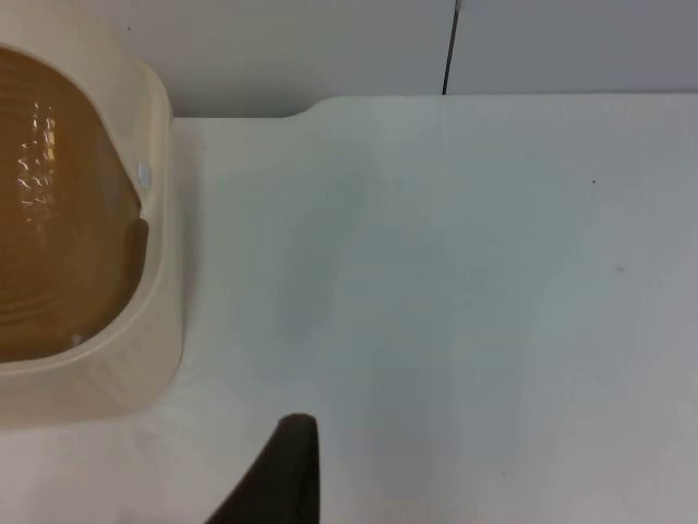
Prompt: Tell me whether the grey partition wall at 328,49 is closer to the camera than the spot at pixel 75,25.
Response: no

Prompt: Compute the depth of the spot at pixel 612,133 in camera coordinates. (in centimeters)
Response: 64.9

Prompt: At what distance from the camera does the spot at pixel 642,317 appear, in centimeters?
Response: 54.2

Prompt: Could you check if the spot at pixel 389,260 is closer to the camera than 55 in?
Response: yes

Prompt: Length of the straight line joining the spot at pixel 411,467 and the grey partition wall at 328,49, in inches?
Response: 15.2

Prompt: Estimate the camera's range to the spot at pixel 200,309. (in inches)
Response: 21.7

